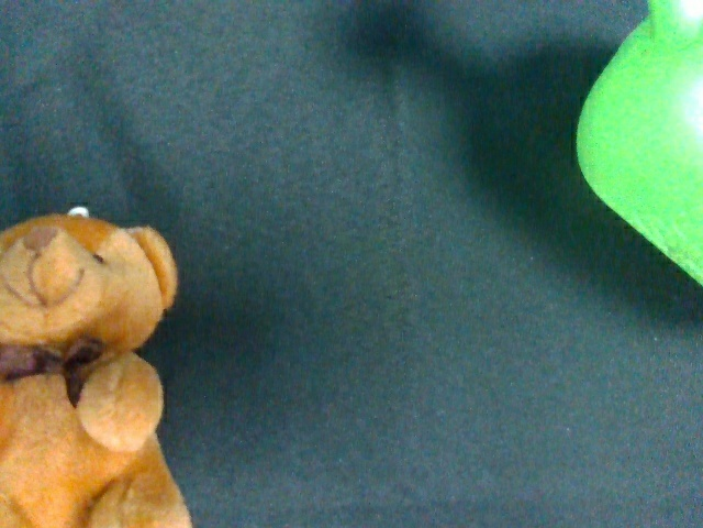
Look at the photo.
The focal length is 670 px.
Input: How far from the camera would you say the surface at (73, 183) is?
A. 12.3cm
B. 23.1cm
Output: B
Input: How distant is the surface at (508, 508) from the surface at (319, 67)?
A. 4.4cm
B. 16.4cm
C. 2.3cm
D. 8.5cm
Output: B
Input: How far is the small brown teddy bear seen at (77, 374) from where the picture was taken?
A. 31.7cm
B. 53.8cm
C. 18.7cm
Output: C
